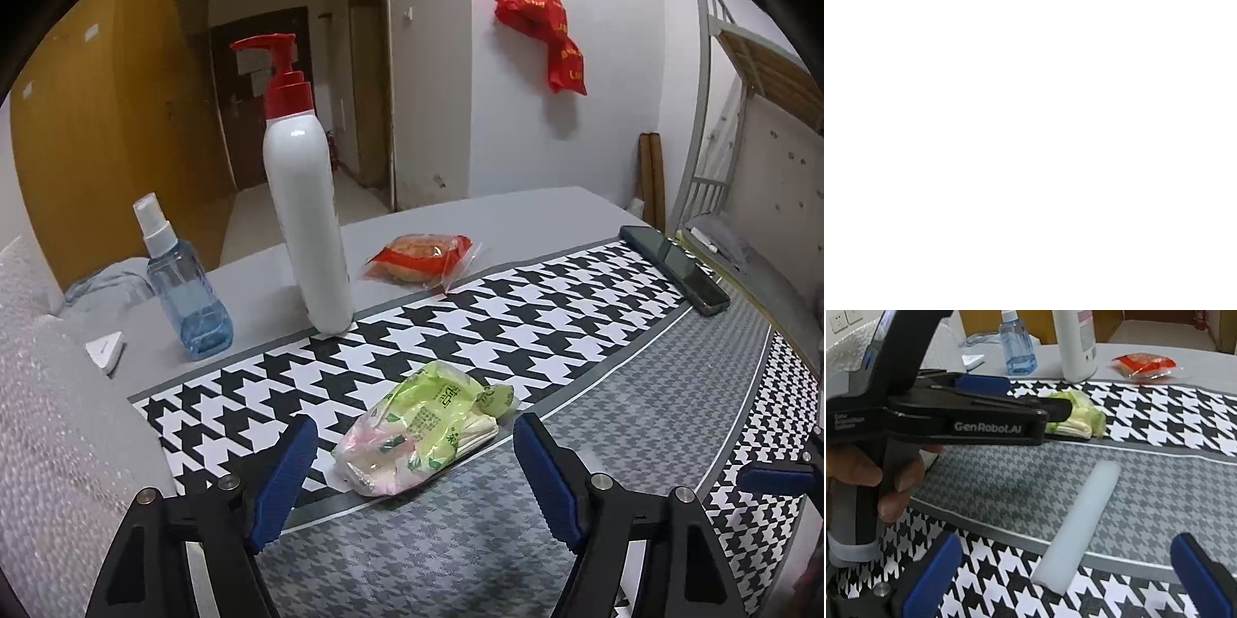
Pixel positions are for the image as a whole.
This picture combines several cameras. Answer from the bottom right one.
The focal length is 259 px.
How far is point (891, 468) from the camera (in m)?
0.128
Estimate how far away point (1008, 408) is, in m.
0.131
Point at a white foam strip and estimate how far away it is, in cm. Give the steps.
Pixel: (1079, 521)
Opposite edges: (1064, 517), (1094, 532)
Apparent size = sqrt((1094 - 1064)**2 + (532 - 517)**2) = 34 px
True size ~ 2.3 cm
Depth = focal length * true size / apparent size = 259 * 2.3 / 34 = 17.5 cm
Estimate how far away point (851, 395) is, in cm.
8.2
